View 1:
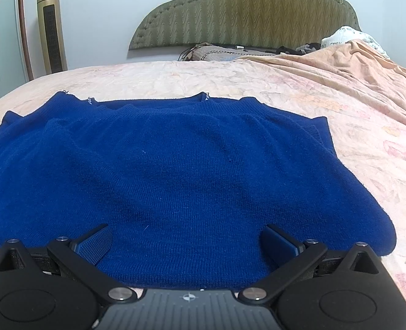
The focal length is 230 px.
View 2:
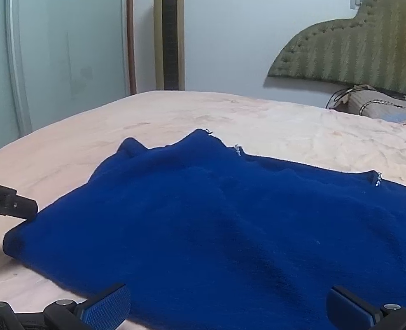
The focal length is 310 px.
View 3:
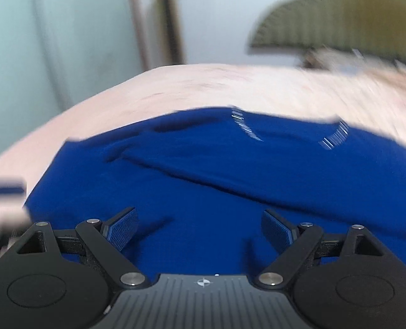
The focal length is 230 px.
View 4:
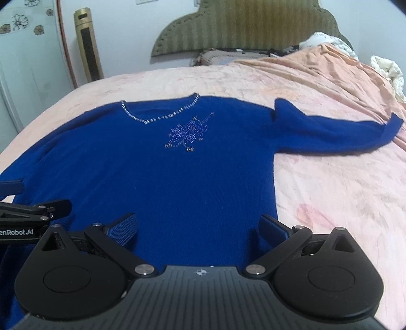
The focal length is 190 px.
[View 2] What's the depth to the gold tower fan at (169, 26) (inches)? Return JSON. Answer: {"answer_in": 49.4}
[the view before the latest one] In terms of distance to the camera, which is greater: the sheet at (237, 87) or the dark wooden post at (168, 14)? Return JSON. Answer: {"answer": "dark wooden post"}
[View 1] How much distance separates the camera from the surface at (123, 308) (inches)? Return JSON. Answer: {"answer_in": 1.9}
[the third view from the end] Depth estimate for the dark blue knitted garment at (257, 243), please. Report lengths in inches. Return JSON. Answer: {"answer_in": 8.1}
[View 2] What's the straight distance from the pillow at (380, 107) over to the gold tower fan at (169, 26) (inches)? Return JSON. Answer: {"answer_in": 36.1}
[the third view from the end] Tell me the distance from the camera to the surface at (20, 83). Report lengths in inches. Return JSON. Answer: {"answer_in": 35.9}
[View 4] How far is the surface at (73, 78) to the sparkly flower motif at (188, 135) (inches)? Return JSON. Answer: {"answer_in": 65.5}
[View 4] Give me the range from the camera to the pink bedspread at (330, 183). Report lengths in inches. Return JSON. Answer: {"answer_in": 7.8}
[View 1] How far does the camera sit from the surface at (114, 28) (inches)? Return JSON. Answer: {"answer_in": 45.9}
